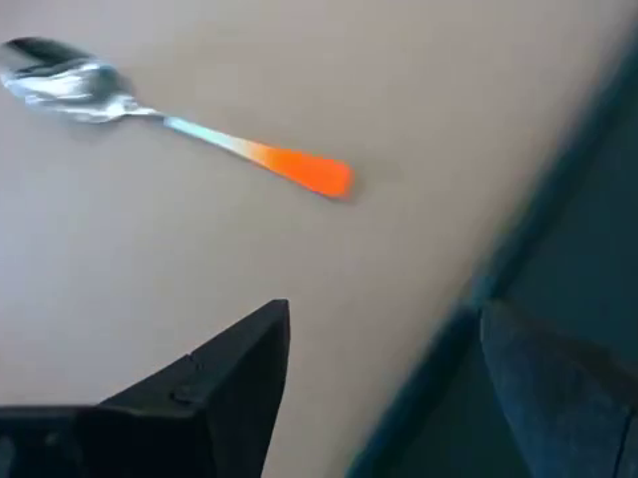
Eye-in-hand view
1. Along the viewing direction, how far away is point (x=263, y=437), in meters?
around 0.086 meters
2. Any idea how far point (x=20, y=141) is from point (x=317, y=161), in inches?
around 6.3 inches
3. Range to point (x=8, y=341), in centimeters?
around 22.6 centimeters
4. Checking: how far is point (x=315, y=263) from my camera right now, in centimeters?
around 23.1 centimeters
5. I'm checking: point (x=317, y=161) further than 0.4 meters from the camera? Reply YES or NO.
NO
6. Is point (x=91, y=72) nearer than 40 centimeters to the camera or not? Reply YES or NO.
YES
